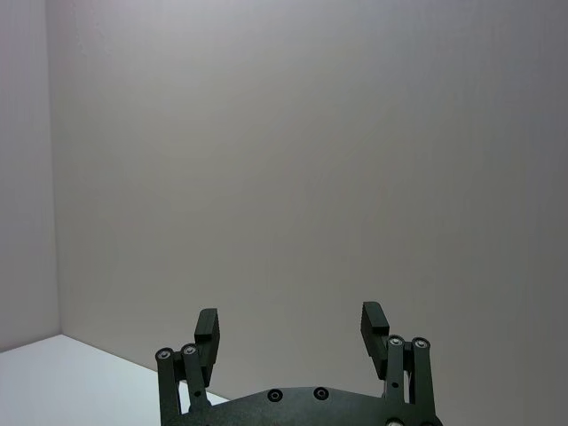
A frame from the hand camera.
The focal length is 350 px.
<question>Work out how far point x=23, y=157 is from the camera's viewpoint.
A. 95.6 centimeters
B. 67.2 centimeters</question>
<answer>B.</answer>
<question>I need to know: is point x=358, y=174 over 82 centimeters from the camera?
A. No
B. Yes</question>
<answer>A.</answer>
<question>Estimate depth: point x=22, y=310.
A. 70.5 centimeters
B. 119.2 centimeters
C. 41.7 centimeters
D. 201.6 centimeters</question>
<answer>A.</answer>
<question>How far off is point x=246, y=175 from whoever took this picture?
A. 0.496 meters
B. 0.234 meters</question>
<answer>A.</answer>
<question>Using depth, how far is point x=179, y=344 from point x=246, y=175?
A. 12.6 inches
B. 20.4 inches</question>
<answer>A.</answer>
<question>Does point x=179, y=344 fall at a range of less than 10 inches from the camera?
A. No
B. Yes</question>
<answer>A.</answer>
